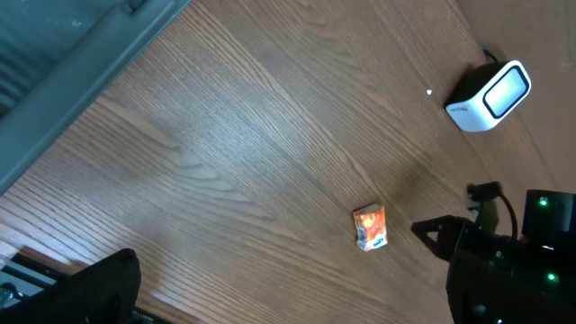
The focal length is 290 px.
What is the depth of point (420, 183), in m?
0.582
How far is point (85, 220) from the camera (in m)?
0.356
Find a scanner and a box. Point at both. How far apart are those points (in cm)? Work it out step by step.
Scanner: pixel (488, 95), depth ≈ 53.0 cm
Box: pixel (369, 226), depth ≈ 51.7 cm
Difference across the image ≈ 32.3 cm
Depth difference = 53.0 - 51.7 = 1.3 cm
Distance = √(difference across the image² + depth difference²) = √(32.3² + 1.3²) = 32.3 cm
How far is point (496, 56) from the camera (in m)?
0.606
